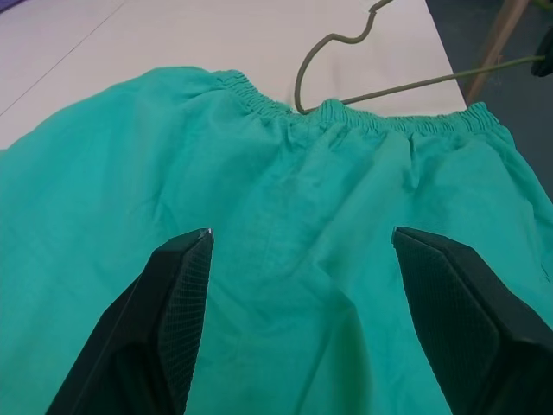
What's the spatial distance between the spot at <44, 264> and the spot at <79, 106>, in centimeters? I'd say 11.8 centimeters.
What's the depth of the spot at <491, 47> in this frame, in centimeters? Estimated at 61.2 centimeters.
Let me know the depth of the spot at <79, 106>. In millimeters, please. Around 233 millimeters.
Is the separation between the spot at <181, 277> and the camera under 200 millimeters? Yes.
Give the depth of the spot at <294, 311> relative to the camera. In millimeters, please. 162 millimeters or so.
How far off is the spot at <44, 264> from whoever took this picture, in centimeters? Depth: 17.2 centimeters.
